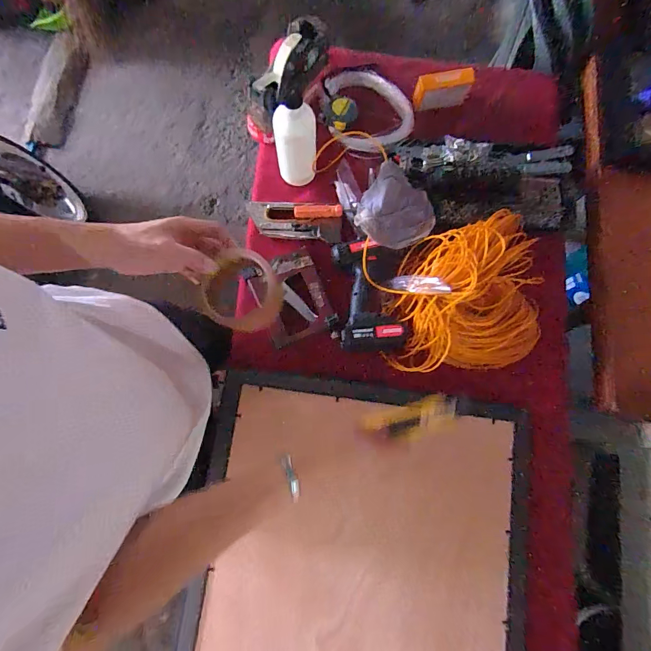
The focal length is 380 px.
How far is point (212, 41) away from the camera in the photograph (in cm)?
181.8

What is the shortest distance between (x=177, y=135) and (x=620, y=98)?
155.1 centimetres

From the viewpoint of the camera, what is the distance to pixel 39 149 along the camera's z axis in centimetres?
154.4

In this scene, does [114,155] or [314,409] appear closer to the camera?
[314,409]

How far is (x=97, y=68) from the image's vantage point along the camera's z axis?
5.517ft

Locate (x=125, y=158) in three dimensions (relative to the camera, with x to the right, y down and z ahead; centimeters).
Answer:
(-86.4, -72.1, 162.5)

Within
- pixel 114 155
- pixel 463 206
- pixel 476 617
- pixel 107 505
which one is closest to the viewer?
pixel 107 505

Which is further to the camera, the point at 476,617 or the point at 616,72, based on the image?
the point at 616,72

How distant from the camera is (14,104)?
1.660m

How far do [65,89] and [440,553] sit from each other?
87.05 inches

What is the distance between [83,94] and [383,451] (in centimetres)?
197.6

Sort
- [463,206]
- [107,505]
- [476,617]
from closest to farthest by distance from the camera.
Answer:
[107,505], [476,617], [463,206]

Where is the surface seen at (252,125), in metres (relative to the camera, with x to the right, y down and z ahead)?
(-0.139, -0.380, 0.714)

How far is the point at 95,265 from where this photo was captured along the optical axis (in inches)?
16.89

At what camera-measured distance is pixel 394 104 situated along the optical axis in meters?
0.746

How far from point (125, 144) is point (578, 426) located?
6.219 ft

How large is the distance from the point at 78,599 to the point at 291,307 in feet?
1.549

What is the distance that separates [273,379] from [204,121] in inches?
56.02

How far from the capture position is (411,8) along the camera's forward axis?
6.248ft

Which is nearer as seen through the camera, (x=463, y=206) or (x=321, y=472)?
(x=321, y=472)

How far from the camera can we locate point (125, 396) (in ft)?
1.128

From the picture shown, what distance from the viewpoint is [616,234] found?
0.714 m

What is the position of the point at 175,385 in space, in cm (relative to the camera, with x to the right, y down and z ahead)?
(-17.6, 7.1, 44.2)
